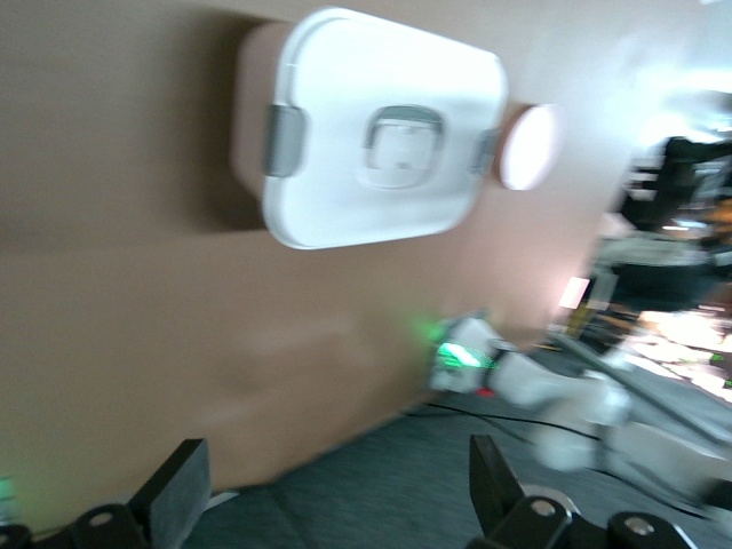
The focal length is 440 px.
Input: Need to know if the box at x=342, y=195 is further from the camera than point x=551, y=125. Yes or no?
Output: no
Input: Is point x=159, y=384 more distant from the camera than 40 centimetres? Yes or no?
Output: yes
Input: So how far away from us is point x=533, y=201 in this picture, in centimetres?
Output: 110.1 centimetres
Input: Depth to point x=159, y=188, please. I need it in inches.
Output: 20.1 inches
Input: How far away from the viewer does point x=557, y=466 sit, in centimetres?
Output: 88.6 centimetres
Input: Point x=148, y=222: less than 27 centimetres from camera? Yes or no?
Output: no
